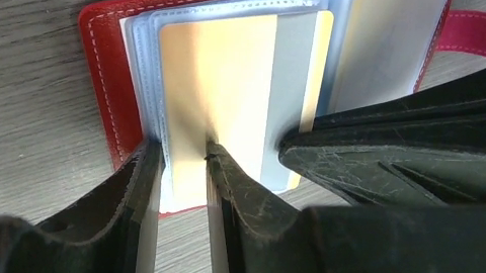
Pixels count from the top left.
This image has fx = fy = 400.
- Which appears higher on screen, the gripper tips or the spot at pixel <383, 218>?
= the gripper tips
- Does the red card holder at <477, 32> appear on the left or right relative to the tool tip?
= right
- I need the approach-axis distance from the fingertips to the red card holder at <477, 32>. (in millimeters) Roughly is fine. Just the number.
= 48
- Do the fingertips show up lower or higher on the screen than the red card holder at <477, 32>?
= lower
